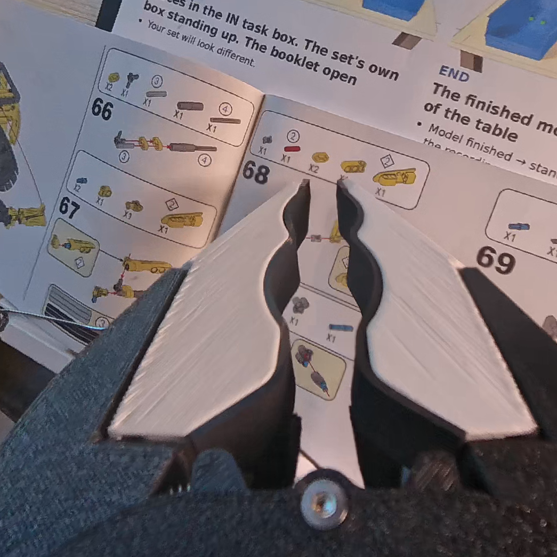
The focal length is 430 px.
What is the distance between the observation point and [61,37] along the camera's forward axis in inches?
7.29

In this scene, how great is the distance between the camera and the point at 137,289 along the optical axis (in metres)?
0.183

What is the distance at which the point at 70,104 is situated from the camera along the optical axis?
0.188 meters

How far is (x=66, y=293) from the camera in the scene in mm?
195

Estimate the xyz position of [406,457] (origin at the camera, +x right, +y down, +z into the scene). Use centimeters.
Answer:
(2.2, 2.9, 7.4)

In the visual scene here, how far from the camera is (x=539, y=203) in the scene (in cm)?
13.2

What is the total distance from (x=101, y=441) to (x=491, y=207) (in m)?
0.130

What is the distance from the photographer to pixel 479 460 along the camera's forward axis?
61 millimetres

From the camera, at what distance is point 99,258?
18.5cm

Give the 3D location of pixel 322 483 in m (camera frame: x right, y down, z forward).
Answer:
(0.006, 0.025, 0.058)

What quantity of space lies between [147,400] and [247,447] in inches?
0.70

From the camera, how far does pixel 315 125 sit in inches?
6.23

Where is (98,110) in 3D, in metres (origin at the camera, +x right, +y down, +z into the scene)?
(-0.073, -0.071, 0.180)

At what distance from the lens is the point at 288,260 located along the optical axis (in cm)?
10.2
